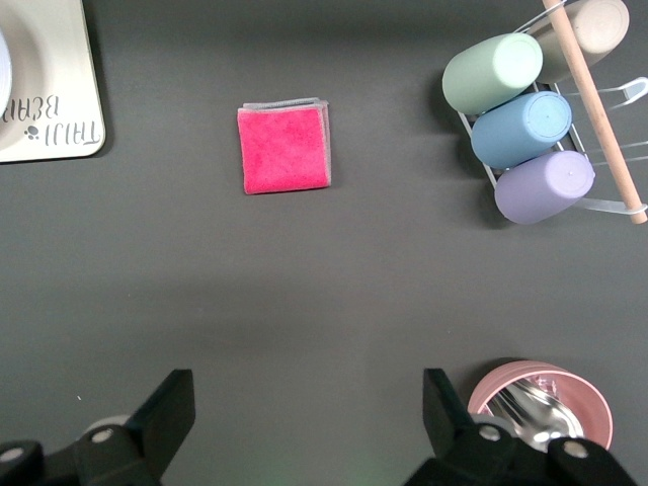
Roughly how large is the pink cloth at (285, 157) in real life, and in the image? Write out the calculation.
True size ≈ 12.1 cm
Edge pixels: (281, 102), (289, 191)
Apparent size = √((289 - 281)² + (191 - 102)²) = 89 px
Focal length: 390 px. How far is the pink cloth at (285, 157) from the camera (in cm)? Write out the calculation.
Depth = focal length × true size / apparent size = 390 × 12.1 / 89 = 53.0 cm
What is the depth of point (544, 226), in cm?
57.2
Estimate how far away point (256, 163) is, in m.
0.543
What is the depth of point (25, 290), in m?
0.597
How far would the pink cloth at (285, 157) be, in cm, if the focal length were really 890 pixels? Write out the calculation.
Depth = focal length × true size / apparent size = 890 × 12.1 / 89 = 121.0 cm
